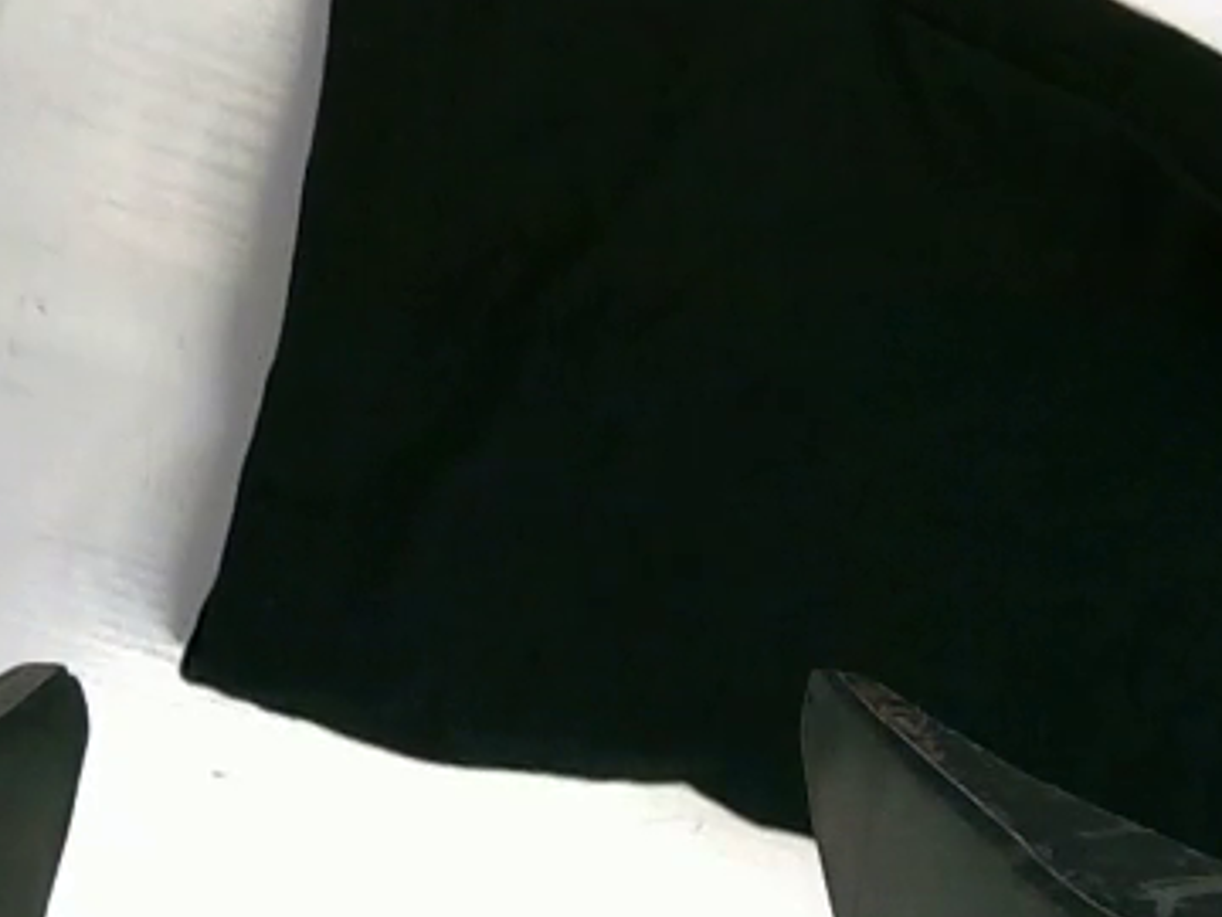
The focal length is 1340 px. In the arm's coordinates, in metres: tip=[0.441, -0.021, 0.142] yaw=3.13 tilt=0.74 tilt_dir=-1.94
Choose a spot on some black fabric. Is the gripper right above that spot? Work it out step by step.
Black fabric: at (799, 286)
Spot straight below the gripper: (275, 521)
Gap right in the image ≈ 0.108 m
Gap up in the image ≈ 0.044 m
Image right, in the arm's axes = (cos(yaw), sin(yaw)) = (cos(3.13), sin(3.13)) = (-1.000, 0.012)
Image up, in the arm's axes = (-sin(yaw), cos(yaw)) = (-0.012, -1.000)
Move = gap right × image right + gap up × image up = 0.108 × (-1.000, 0.012) + 0.044 × (-0.012, -1.000) = (-0.109, -0.043) m
New position = tip + move = (0.441, -0.021) + (-0.109, -0.043) = (0.332, -0.064) m
Distance to move = √((-0.109)² + (-0.043)²) = 0.117 m
Lined up (within 0.02 m)? 0.117 ≥ 0.02, so no
